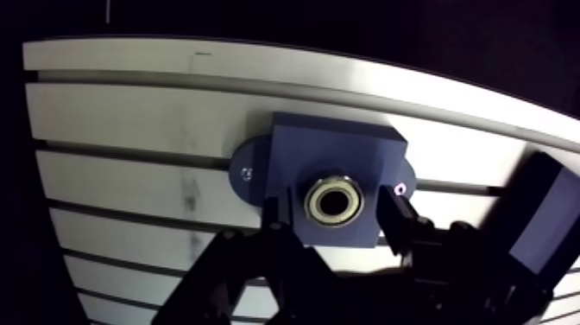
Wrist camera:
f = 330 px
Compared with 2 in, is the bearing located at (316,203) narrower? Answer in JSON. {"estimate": true}
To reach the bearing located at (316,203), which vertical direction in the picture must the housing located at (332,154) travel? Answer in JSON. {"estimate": "down"}
